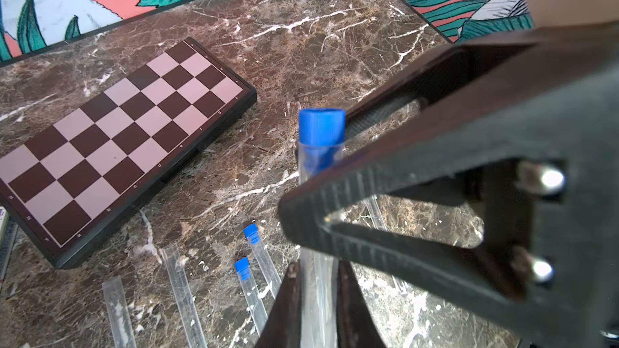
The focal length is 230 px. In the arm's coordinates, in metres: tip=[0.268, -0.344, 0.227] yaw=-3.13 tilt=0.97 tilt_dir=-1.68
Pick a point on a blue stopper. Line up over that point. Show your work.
Blue stopper: pixel (250, 231)
Where the gripper would land: (314, 270)
Gap right in the image ≈ -0.046 m
Gap up in the image ≈ 0.040 m
Image right, in the arm's axes = (cos(yaw), sin(yaw)) = (cos(-3.13), sin(-3.13)) = (-1.000, -0.012)
Image up, in the arm's axes = (-sin(yaw), cos(yaw)) = (0.012, -1.000)
Move = gap right · image right + gap up · image up = -0.046 · (-1.000, -0.012) + 0.040 · (0.012, -1.000) = (0.046, -0.039) m
Target = tip + move = (0.268, -0.344) + (0.046, -0.039) = (0.314, -0.383) m
Distance to move = √(0.046² + (-0.039)²) = 0.060 m
Lined up before the move (within 0.02 m)? 0.060 ≥ 0.02, so no
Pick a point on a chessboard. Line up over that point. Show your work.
Chessboard: pixel (76, 179)
Where the gripper would land: (314, 270)
Gap right in the image ≈ -0.243 m
Gap up in the image ≈ 0.087 m
Image right, in the arm's axes = (cos(yaw), sin(yaw)) = (cos(-3.13), sin(-3.13)) = (-1.000, -0.012)
Image up, in the arm's axes = (-sin(yaw), cos(yaw)) = (0.012, -1.000)
Move = gap right · image right + gap up · image up = -0.243 · (-1.000, -0.012) + 0.087 · (0.012, -1.000) = (0.244, -0.084) m
Target = tip + move = (0.268, -0.344) + (0.244, -0.084) = (0.512, -0.428) m
Distance to move = √(0.244² + (-0.084)²) = 0.258 m
Lined up before the move (within 0.02 m)? 0.258 ≥ 0.02, so no
